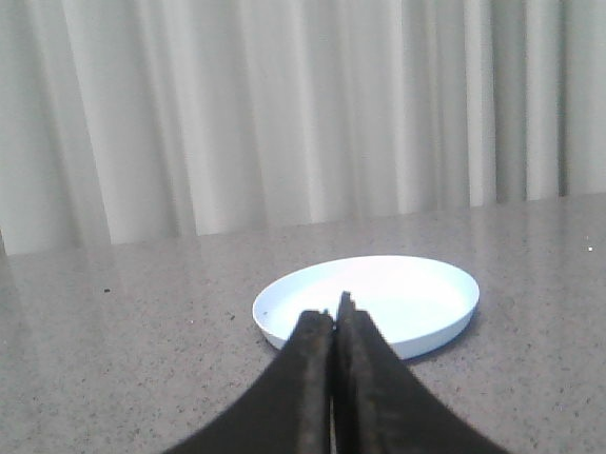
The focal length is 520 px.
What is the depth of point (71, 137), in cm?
73.8
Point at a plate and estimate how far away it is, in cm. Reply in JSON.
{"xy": [422, 301], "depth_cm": 45.1}
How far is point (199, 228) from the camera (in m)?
0.775
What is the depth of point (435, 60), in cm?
73.8
